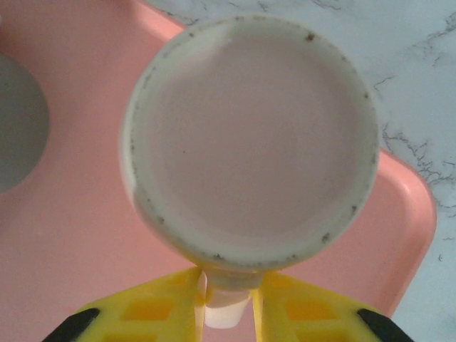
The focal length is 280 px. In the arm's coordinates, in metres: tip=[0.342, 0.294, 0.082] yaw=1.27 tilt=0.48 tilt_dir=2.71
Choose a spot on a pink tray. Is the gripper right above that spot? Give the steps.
Pink tray: at (76, 246)
Spot straight below the gripper: (229, 281)
Error right in the image ≈ -0.079 m
Error up in the image ≈ -0.002 m
Image right, in the arm's axes = (cos(yaw), sin(yaw)) = (cos(1.27), sin(1.27)) = (0.296, 0.955)
Image up, in the arm's axes = (-sin(yaw), cos(yaw)) = (-0.955, 0.296)
Move = error right × image right + error up × image up = -0.079 × (0.296, 0.955) + (-0.002) × (-0.955, 0.296) = (-0.021, -0.076) m
Goal = tip + move = (0.342, 0.294) + (-0.021, -0.076) = (0.321, 0.218) m
Length of the move = √((-0.021)² + (-0.076)²) = 0.079 m
Lined up (within 0.02 m)? 0.079 ≥ 0.02, so no
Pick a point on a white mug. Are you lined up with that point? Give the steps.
White mug: at (249, 149)
Spot straight below the gripper: (229, 281)
Error right in the image ≈ 0.003 m
Error up in the image ≈ 0.041 m
Image right, in the arm's axes = (cos(yaw), sin(yaw)) = (cos(1.27), sin(1.27)) = (0.296, 0.955)
Image up, in the arm's axes = (-sin(yaw), cos(yaw)) = (-0.955, 0.296)
Move = error right × image right + error up × image up = 0.003 × (0.296, 0.955) + 0.041 × (-0.955, 0.296) = (-0.038, 0.015) m
Goal = tip + move = (0.342, 0.294) + (-0.038, 0.015) = (0.304, 0.309) m
Length of the move = √((-0.038)² + 0.015²) = 0.041 m
Lined up (within 0.02 m)? 0.041 ≥ 0.02, so no
